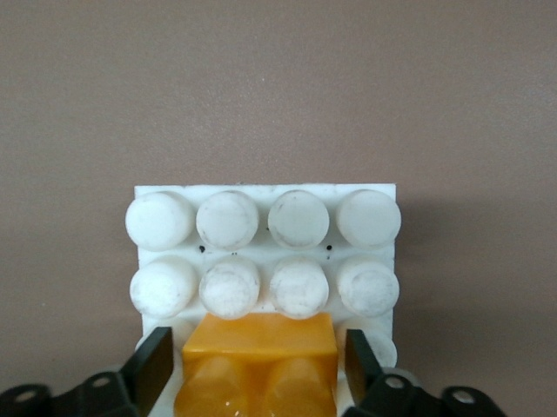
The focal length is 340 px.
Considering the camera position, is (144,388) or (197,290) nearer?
(144,388)

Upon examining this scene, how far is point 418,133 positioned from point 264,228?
9.0 cm

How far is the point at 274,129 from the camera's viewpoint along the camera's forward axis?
169 millimetres

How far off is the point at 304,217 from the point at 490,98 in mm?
111

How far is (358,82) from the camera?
166mm

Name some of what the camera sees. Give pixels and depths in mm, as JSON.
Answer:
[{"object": "yellow block", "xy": [260, 365], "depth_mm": 138}]

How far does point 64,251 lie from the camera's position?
17.6cm

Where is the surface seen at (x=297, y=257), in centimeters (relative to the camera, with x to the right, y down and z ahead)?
(0.8, 2.2, 16.6)

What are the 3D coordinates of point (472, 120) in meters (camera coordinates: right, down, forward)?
(0.095, -0.046, 0.167)

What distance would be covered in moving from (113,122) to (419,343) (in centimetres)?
19.7

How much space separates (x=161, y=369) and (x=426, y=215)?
0.144 meters

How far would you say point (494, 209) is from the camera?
0.172 meters

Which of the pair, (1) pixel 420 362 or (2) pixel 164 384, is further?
(1) pixel 420 362

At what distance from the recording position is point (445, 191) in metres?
0.171

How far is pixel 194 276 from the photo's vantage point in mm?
164

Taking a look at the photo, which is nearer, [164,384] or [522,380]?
[164,384]

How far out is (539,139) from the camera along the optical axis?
0.552 feet

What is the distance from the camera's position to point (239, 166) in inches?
6.73
